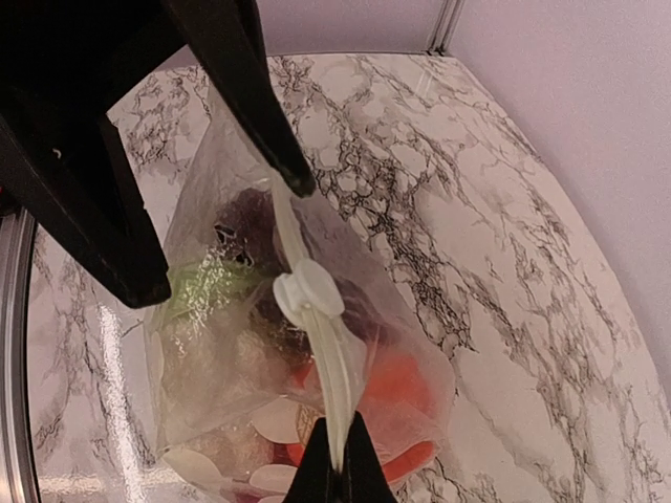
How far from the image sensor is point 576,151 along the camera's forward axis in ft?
1.455

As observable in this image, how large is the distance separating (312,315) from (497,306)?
329 millimetres

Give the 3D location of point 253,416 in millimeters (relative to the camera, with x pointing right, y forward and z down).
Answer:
(-27, 120, 61)

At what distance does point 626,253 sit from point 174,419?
55.1cm

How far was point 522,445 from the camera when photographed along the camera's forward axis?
273 mm

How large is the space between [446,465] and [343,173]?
1.057 ft

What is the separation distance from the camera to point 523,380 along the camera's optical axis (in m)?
0.307

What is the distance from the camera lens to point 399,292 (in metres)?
0.339

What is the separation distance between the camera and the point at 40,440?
21.6 cm

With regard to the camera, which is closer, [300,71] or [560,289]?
[560,289]

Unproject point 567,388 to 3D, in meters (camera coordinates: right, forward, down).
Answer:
(0.257, 0.307, 0.149)

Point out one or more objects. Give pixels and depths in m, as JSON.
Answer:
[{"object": "white slider", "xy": [307, 291], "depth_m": 0.078}]

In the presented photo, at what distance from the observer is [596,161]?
0.414 meters

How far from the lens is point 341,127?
453mm

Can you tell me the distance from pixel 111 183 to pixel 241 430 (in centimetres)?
9.7

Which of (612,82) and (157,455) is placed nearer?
(157,455)

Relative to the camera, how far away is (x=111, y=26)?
0.252ft

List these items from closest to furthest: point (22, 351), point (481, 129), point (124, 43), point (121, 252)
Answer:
point (121, 252) < point (124, 43) < point (22, 351) < point (481, 129)
